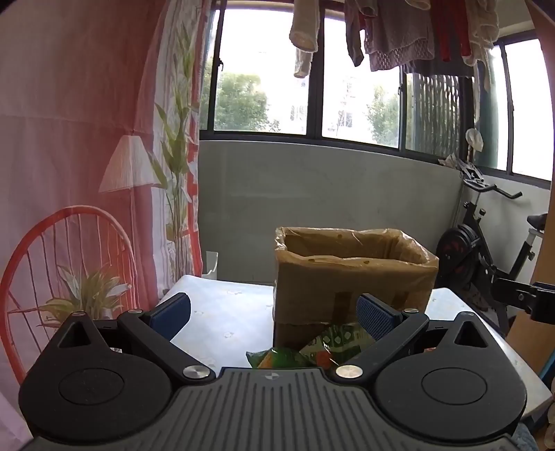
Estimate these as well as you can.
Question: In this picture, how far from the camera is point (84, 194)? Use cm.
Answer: 34.1

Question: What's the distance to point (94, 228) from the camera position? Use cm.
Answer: 37.6

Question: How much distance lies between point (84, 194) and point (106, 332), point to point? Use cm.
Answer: 37.2

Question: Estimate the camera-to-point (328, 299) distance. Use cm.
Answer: 39.7

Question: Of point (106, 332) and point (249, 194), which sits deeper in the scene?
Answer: point (249, 194)

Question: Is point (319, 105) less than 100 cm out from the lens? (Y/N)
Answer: N

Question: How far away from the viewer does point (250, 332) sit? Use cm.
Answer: 53.5

